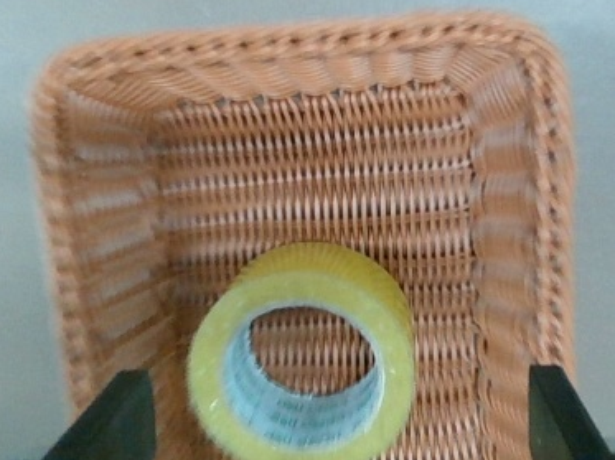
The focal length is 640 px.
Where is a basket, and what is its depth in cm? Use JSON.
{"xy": [297, 46], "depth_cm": 28.2}
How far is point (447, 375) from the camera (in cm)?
36.3
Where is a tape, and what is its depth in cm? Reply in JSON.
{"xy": [297, 454], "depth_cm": 32.1}
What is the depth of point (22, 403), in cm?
37.6
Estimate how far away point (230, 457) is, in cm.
37.7
